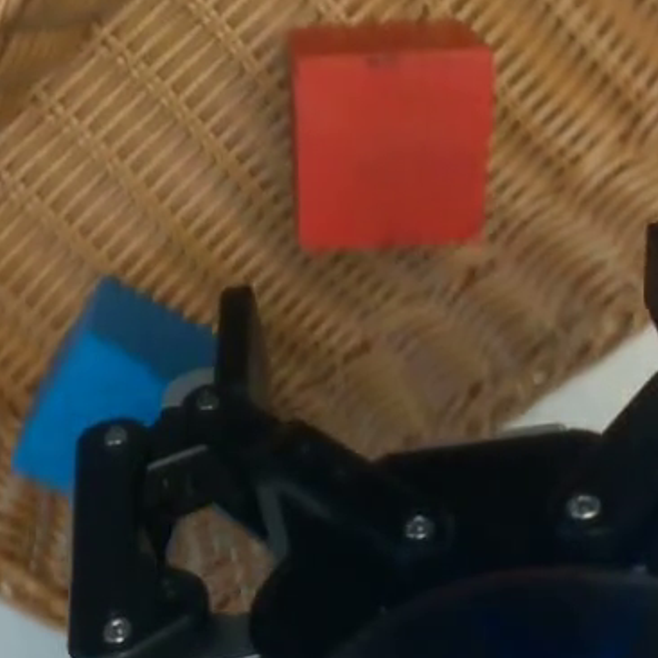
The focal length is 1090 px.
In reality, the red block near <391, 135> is 5.0 centimeters wide.
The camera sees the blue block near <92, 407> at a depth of 30.7 centimeters.
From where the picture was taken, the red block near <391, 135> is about 27.0 centimeters away.
